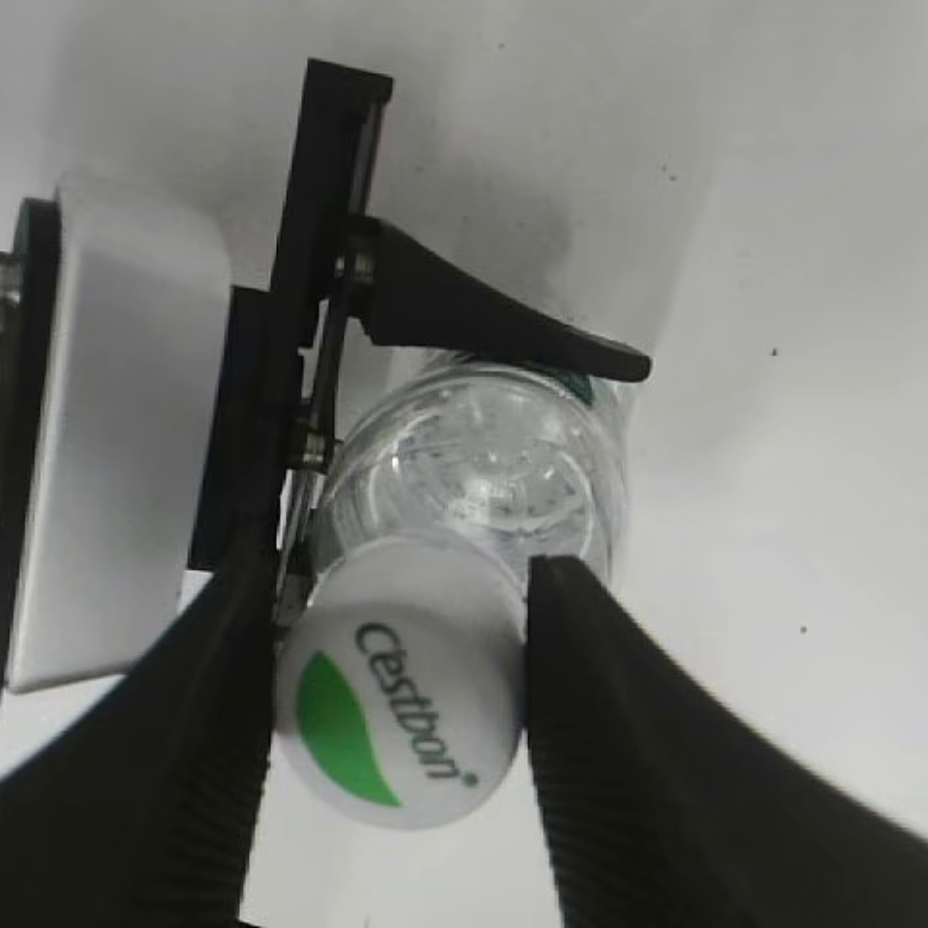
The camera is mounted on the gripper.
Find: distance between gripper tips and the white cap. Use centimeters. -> 1.4 cm
